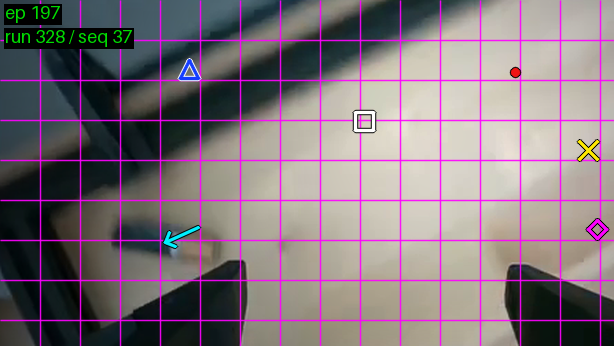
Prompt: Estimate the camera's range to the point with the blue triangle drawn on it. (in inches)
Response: 9.1 in

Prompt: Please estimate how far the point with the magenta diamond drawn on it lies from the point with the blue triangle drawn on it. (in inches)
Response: 9.0 in

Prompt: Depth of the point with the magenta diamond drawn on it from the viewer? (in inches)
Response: 8.9 in

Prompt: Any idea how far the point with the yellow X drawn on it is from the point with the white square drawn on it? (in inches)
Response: 4.8 in

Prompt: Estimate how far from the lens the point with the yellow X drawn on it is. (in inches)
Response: 9.2 in

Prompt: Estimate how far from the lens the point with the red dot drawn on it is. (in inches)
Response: 9.5 in

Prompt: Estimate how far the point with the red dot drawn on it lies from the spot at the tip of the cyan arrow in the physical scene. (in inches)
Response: 8.0 in

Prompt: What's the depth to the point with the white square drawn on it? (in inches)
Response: 9.3 in

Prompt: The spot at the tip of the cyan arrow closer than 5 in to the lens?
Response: Nope

